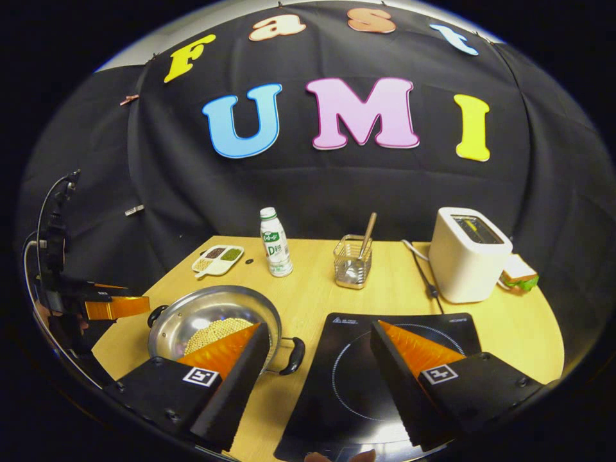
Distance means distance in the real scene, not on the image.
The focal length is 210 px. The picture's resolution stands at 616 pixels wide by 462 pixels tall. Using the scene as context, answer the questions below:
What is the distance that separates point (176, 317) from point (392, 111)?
2.934 ft

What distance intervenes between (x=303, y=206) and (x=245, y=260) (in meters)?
0.320

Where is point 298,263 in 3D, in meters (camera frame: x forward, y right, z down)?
(0.601, -0.030, 0.108)

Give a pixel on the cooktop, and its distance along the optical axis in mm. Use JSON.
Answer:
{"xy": [350, 372], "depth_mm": 222}

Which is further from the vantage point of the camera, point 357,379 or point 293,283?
point 293,283

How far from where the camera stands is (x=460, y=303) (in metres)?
0.338

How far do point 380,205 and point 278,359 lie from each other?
652 mm

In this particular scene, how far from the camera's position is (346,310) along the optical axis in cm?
40.0

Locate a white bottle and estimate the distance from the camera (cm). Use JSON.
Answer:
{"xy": [274, 242], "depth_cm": 49.8}

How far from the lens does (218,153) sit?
0.725 metres

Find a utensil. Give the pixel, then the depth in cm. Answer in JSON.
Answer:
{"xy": [368, 232], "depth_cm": 49.3}

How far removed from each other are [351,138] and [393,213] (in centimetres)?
35.1

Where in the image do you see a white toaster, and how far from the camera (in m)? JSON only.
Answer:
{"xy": [468, 264], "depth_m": 0.293}

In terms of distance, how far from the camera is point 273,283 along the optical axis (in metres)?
0.519

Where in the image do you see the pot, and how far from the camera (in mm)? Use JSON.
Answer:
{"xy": [197, 317], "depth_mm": 347}

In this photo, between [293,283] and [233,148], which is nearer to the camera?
[293,283]

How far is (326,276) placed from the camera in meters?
0.524

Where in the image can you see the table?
[516,328]

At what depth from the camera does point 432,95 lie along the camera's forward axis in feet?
1.573

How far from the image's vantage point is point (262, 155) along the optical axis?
0.730m

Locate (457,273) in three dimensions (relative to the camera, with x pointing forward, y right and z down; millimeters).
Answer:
(320, 293, 93)

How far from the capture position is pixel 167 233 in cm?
82.9

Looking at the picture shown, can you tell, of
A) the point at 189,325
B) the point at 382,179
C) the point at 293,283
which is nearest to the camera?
the point at 189,325
